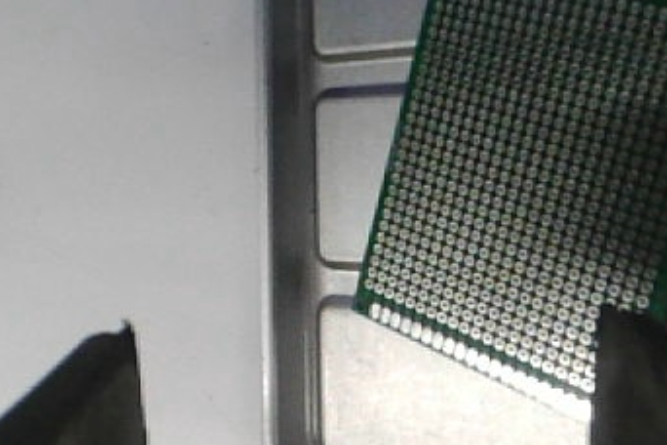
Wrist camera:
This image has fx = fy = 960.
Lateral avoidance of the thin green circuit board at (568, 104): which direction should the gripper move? Left
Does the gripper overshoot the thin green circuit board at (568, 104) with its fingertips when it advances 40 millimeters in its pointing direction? Nope
